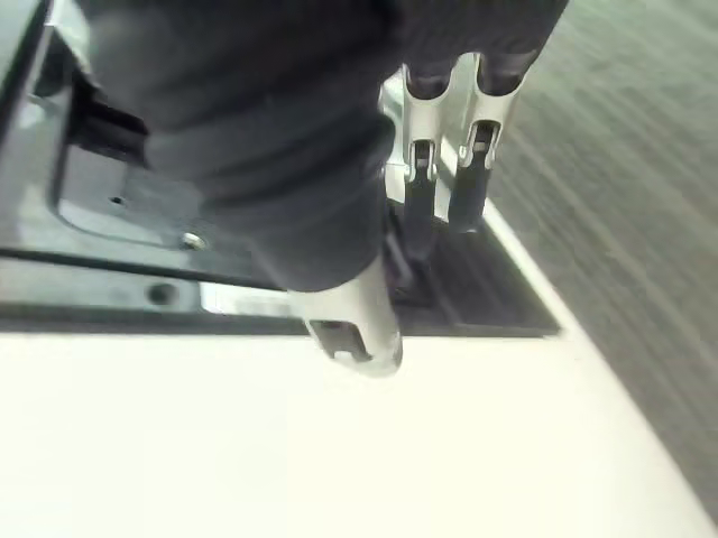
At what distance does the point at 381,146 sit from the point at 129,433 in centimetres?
14.8

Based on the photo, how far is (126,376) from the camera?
14.8 cm

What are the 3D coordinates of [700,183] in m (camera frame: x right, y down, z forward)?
(0.433, -0.122, 0.411)

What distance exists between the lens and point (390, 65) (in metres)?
0.06

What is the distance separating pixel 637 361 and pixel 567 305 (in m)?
0.11

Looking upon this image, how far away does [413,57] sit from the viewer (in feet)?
0.22

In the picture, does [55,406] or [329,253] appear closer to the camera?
[329,253]

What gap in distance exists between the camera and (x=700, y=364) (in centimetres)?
38.3

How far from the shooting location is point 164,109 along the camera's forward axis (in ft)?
0.15

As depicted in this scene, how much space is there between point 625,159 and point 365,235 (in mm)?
582

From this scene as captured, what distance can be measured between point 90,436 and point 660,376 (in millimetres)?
554

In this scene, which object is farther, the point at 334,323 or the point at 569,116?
the point at 569,116

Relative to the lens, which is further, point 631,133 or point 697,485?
point 631,133

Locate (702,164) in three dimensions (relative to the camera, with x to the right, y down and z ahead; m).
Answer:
(0.438, -0.147, 0.412)

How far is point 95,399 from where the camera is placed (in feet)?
0.45

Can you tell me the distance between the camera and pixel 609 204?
480mm

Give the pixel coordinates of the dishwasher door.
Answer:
[337, 448]

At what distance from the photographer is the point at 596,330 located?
1.527ft
